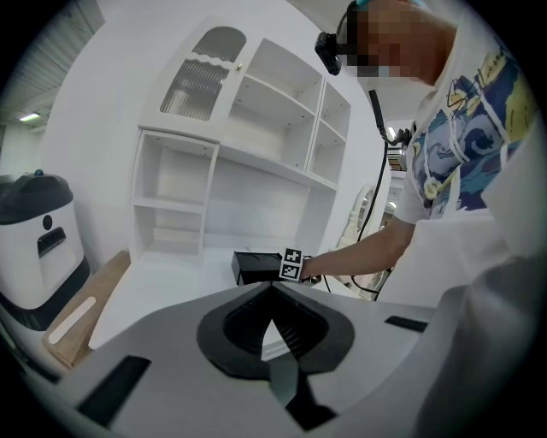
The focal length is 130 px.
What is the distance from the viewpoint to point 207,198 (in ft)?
1.46

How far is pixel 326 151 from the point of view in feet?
2.58

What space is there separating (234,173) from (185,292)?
1.963 ft

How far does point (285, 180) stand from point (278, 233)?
38.2cm

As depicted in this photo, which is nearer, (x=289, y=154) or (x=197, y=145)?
(x=197, y=145)

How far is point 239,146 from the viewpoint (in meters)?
0.43

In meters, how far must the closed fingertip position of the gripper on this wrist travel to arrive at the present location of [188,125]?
0.50

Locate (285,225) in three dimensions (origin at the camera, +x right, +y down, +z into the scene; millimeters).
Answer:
(98, 49, 940)

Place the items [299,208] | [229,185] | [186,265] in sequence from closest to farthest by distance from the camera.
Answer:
1. [186,265]
2. [229,185]
3. [299,208]

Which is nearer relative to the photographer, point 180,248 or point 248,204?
point 180,248

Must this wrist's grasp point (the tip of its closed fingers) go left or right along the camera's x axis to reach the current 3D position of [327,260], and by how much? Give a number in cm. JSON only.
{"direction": "right", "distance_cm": 14.2}

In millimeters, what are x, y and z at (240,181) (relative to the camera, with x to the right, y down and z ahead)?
(-180, -209, 700)

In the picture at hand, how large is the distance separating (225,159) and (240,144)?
0.12 meters

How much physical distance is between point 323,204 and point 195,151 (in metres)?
0.79

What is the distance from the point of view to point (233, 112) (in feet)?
1.81

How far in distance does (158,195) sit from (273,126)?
2.414ft

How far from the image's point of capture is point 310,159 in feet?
1.95

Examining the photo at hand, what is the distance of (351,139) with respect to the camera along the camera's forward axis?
990 millimetres

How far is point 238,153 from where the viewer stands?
0.48 m

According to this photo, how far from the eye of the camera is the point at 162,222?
1.823ft

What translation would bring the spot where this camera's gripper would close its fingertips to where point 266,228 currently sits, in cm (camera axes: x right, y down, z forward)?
(-5.1, 1.5, 75.8)

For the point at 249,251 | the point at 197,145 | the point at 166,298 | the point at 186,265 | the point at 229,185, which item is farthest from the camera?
the point at 249,251

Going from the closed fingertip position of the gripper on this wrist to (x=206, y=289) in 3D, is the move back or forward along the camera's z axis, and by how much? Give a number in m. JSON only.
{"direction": "forward", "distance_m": 0.286}

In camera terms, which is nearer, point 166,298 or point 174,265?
point 166,298

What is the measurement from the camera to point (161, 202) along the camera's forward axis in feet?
1.26

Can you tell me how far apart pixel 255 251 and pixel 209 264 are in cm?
30.9

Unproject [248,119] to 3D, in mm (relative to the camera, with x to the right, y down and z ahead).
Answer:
(-132, -543, 596)
